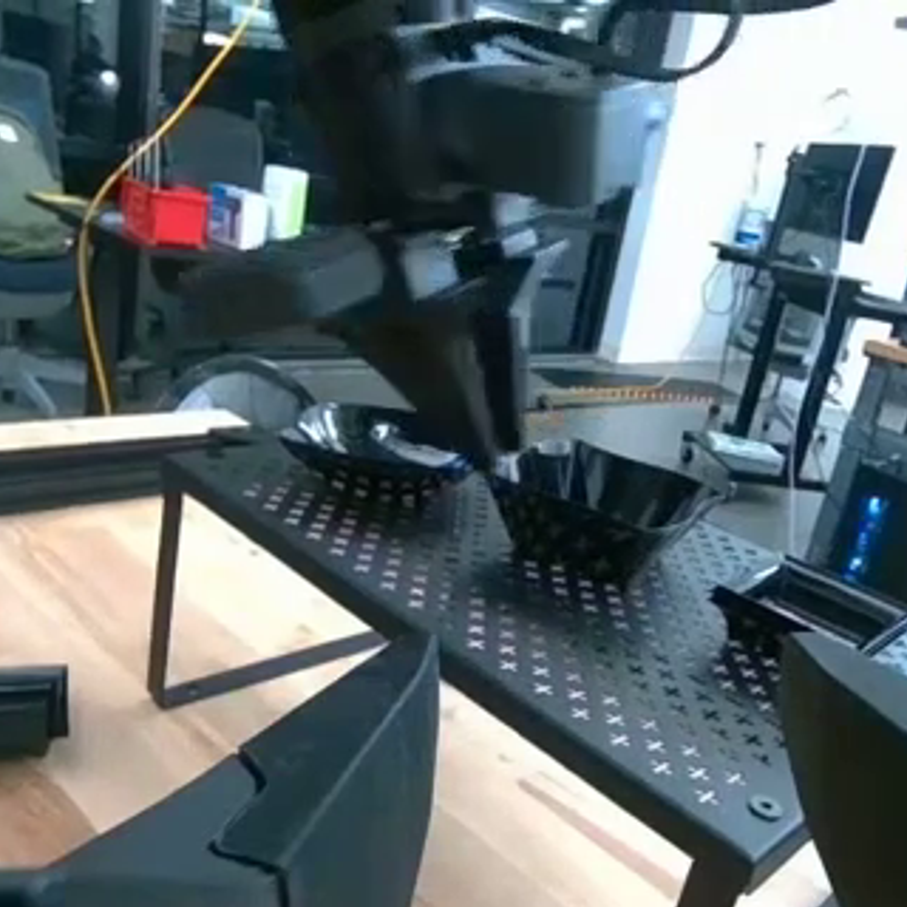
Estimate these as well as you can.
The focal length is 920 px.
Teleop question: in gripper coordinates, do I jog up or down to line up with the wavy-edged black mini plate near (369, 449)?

down

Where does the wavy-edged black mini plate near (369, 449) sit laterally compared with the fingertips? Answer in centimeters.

8.9 cm left

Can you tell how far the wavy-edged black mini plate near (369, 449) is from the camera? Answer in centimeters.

43.1 cm

